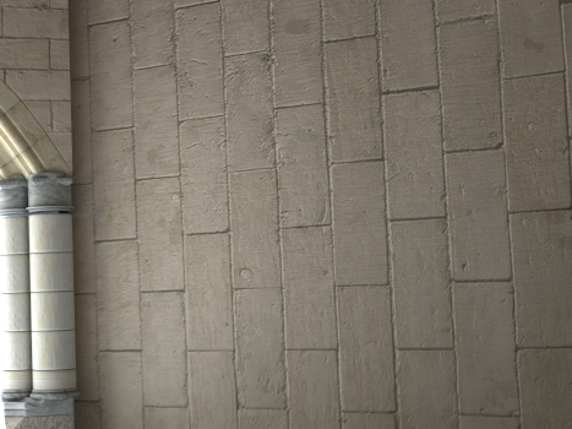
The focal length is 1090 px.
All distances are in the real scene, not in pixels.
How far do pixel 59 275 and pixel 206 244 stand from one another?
2.94 ft

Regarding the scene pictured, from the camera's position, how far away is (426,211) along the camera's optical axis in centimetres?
578

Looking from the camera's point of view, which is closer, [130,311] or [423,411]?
[423,411]

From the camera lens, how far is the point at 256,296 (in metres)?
6.14

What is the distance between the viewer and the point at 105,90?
261 inches

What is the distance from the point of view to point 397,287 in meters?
5.82

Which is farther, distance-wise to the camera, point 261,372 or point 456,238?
point 261,372

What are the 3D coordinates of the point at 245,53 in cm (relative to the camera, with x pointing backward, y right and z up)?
(-626, -24, 92)

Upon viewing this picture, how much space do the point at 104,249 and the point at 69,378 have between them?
82 centimetres

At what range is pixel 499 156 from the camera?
5.65 meters

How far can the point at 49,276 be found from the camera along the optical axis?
6.31 meters

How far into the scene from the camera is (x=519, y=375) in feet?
18.2

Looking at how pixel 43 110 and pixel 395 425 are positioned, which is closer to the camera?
pixel 395 425

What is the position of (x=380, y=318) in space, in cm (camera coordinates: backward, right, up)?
(-584, 50, -55)

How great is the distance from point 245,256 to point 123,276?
829mm

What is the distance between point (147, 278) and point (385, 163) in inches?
62.9

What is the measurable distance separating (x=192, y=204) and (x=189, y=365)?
95 cm

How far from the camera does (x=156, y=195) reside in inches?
254

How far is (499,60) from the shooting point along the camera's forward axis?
5.68 metres

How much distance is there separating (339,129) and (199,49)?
1.02 meters

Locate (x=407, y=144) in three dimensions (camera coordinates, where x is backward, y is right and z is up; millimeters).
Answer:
(-5845, 634, 370)
